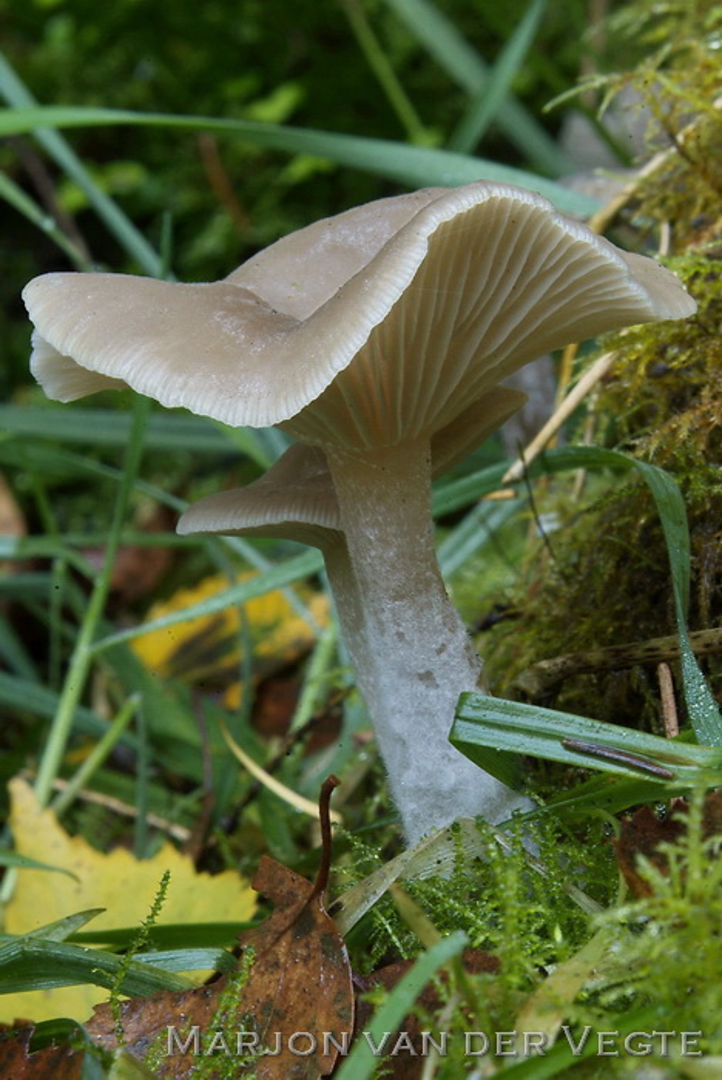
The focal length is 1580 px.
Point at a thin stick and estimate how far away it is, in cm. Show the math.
Pixel: (559, 417)
Edge pixels: (505, 483), (611, 352)
Apparent size = √((611 - 505)² + (483 - 352)²) = 169 px
True size ≈ 1.9 cm
Distance = focal length · true size / apparent size = 1580 · 1.9 / 169 = 17.8 cm
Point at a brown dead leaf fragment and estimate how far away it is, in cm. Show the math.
Pixel: (266, 1005)
Edge pixels: (105, 1048), (343, 949)
Apparent size = √((343 - 105)² + (1048 - 949)²) = 258 px
True size ≈ 2.1 cm
Distance = focal length · true size / apparent size = 1580 · 2.1 / 258 = 12.9 cm
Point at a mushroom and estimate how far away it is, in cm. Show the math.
Pixel: (367, 405)
Edge pixels: (326, 219), (455, 816)
Apparent size = √((455 - 326)² + (816 - 219)²) = 611 px
True size ≈ 5.5 cm
Distance = focal length · true size / apparent size = 1580 · 5.5 / 611 = 14.2 cm
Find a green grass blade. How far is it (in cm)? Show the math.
Pixel: (226, 597)
Edge pixels: (93, 650), (321, 560)
Apparent size = √((321 - 93)² + (650 - 560)²) = 245 px
True size ≈ 2.9 cm
Distance = focal length · true size / apparent size = 1580 · 2.9 / 245 = 18.7 cm
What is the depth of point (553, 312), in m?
0.143
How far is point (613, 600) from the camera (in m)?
0.165
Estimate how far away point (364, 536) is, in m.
0.150
